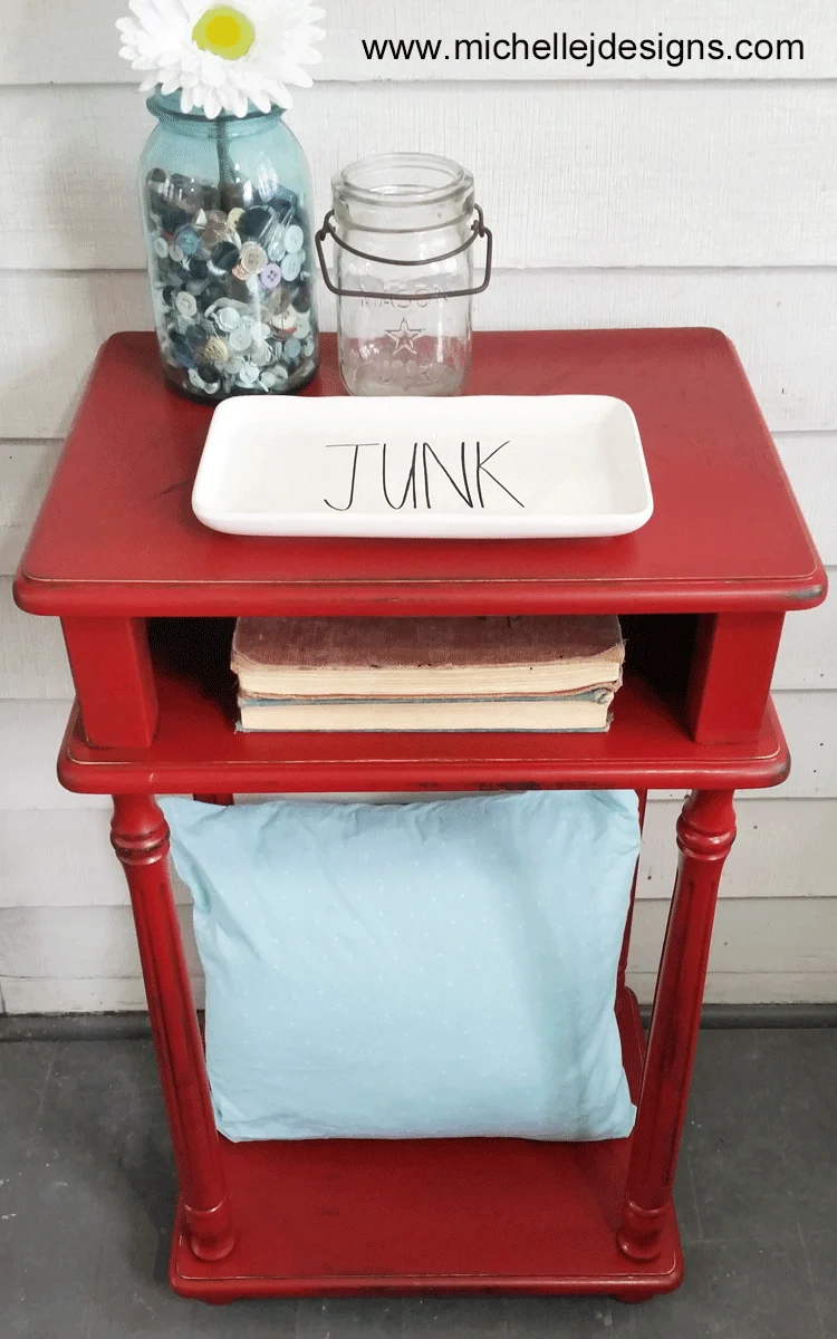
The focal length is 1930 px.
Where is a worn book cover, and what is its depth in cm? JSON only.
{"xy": [427, 655], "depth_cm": 111.6}
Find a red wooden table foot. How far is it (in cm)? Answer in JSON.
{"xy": [675, 1019], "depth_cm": 127.7}
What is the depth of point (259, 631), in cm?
113.4
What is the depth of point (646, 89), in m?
1.220
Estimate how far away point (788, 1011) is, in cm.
171.1
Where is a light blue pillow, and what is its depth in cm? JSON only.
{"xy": [414, 963], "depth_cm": 144.4}
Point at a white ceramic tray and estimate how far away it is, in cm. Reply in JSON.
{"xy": [424, 468], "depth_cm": 110.8}
